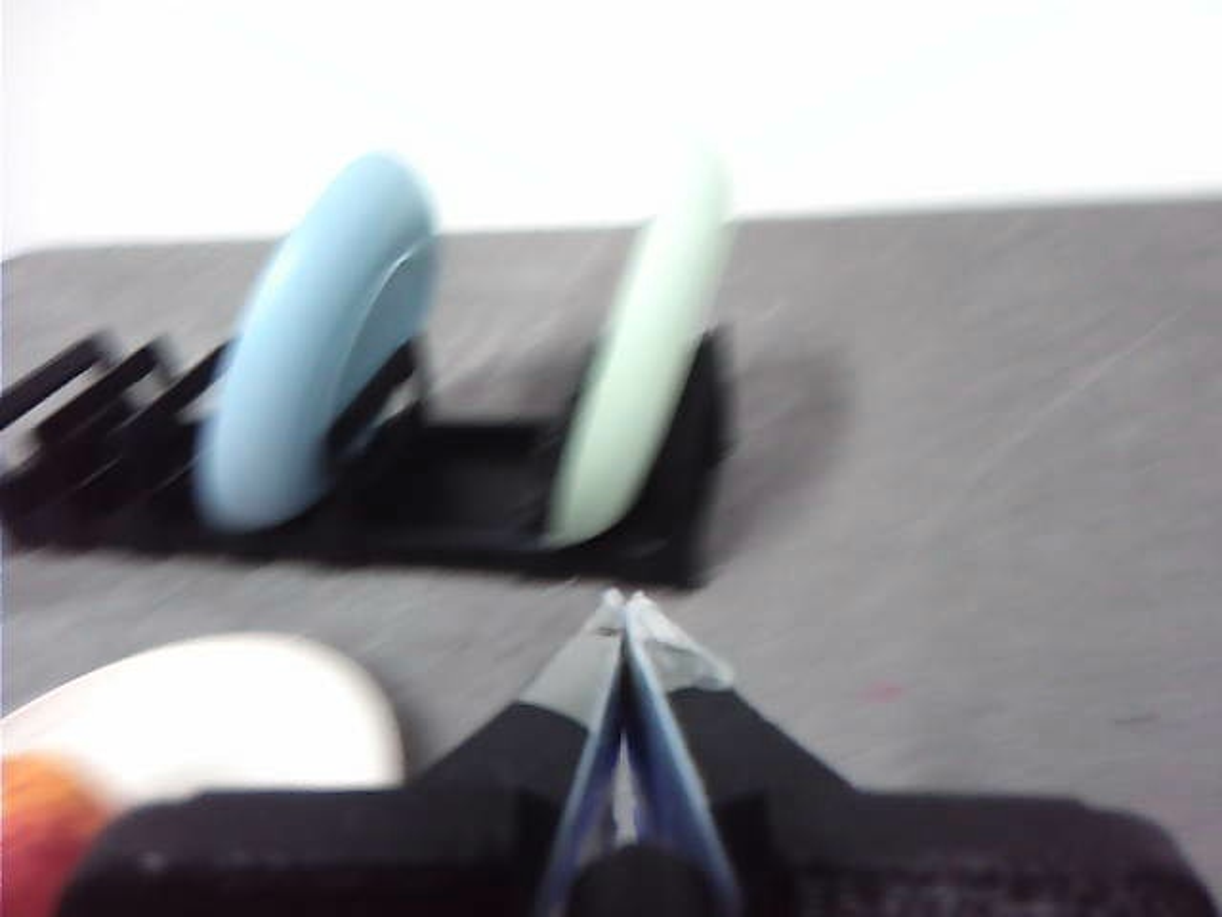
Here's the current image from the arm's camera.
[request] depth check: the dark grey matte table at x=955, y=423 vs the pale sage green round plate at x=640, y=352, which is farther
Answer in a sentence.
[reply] Of the dark grey matte table at x=955, y=423 and the pale sage green round plate at x=640, y=352, the one farther from the camera is the dark grey matte table.
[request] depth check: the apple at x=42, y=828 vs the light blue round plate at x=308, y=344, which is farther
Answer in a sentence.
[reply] Of the apple at x=42, y=828 and the light blue round plate at x=308, y=344, the one farther from the camera is the light blue round plate.
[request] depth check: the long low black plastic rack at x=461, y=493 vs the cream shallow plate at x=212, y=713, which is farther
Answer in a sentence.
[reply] Of the long low black plastic rack at x=461, y=493 and the cream shallow plate at x=212, y=713, the one farther from the camera is the long low black plastic rack.
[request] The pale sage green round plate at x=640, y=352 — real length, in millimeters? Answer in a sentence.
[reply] The actual length of the pale sage green round plate at x=640, y=352 is close to 171 mm.
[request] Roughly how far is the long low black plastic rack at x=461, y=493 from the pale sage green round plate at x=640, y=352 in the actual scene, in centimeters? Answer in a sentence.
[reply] The direct distance between the long low black plastic rack at x=461, y=493 and the pale sage green round plate at x=640, y=352 works out to 20.6 cm.
